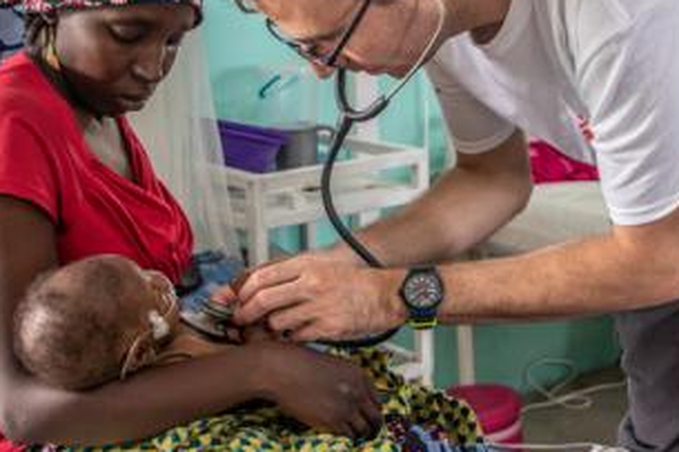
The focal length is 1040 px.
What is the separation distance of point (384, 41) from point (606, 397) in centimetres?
275

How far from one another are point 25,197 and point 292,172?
1.21 metres

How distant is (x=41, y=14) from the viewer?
1.65 m

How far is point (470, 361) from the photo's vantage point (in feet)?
10.5

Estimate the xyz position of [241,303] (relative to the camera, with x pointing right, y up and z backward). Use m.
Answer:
(-0.12, -0.10, -1.35)

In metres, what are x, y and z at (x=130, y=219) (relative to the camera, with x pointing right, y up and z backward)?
(-0.31, 0.01, -1.61)

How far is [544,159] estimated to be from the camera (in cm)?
342

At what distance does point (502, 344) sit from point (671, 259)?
2478mm

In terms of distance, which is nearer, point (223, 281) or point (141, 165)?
point (141, 165)

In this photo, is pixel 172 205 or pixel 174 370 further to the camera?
pixel 172 205

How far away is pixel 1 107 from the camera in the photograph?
4.66 ft

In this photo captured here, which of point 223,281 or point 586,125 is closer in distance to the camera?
point 586,125

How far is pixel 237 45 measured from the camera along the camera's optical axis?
2.91 metres

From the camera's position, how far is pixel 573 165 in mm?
3446

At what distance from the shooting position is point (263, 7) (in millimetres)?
1136

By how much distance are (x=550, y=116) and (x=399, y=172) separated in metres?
2.02

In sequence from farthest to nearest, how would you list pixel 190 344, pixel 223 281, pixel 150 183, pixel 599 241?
pixel 223 281 > pixel 150 183 > pixel 190 344 > pixel 599 241

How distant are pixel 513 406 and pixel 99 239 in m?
1.49

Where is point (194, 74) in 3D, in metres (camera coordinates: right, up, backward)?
(-0.33, 0.36, -2.46)

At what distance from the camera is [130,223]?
5.28 feet

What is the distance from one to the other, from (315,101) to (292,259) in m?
1.82

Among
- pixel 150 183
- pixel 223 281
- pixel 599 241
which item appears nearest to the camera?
pixel 599 241

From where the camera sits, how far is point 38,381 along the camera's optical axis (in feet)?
4.40
